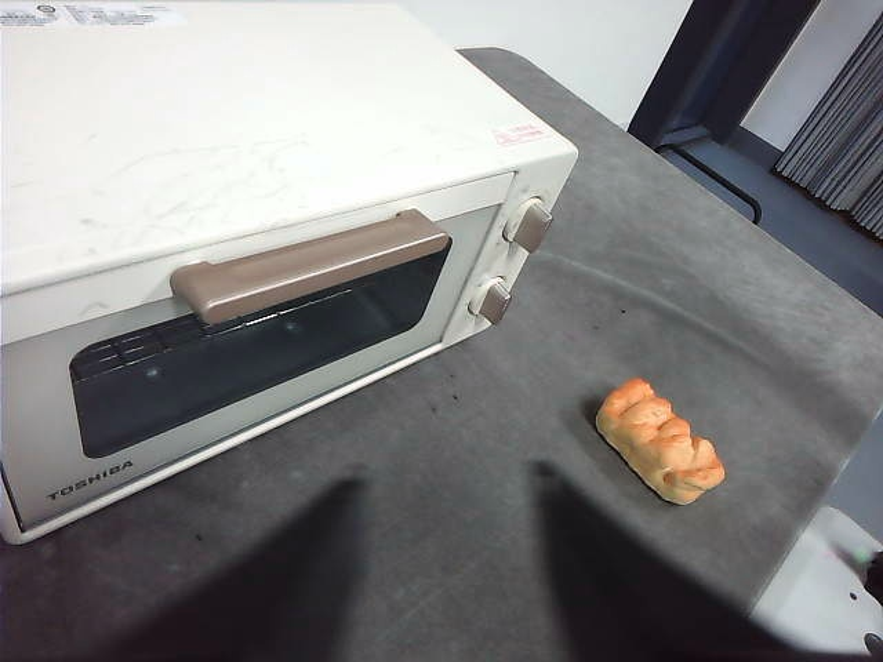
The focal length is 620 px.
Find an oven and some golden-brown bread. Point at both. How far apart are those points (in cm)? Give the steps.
Oven: at (276, 207), depth ≈ 28.3 cm
Golden-brown bread: at (660, 439), depth ≈ 49.9 cm
Difference in the image plane ≈ 28.3 cm
Depth difference = 49.9 − 28.3 = 21.6 cm
Distance = √(difference in the image plane² + depth difference²) = √(28.3² + 21.6²) = 35.6 cm
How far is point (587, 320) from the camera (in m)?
0.64
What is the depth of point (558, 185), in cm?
43.7
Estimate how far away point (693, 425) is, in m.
0.58
